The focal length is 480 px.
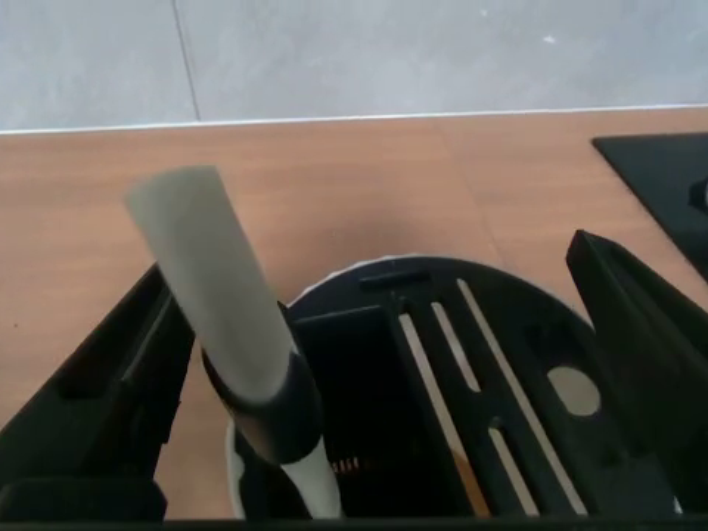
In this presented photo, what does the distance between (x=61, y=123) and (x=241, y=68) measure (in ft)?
0.771

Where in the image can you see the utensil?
(205, 280)

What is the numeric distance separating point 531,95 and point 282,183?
15.32 inches

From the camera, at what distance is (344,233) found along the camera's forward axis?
0.483m

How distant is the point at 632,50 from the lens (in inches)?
24.76

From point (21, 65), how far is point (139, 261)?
0.298 m

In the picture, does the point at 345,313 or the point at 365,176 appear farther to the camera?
the point at 365,176

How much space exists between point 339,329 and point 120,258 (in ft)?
1.092

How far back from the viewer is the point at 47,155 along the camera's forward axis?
0.526 m

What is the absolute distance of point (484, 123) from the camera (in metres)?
0.660

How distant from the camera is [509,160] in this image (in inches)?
23.85

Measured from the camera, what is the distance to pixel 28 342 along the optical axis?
37.2 cm

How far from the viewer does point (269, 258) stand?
448 mm

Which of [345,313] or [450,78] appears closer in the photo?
[345,313]

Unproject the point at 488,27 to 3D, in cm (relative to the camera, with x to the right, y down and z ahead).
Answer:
(16.5, -29.2, 58.4)

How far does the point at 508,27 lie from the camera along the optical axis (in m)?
0.587

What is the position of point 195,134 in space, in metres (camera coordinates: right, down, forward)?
(-0.190, -0.157, 0.576)

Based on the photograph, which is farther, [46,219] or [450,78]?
[450,78]
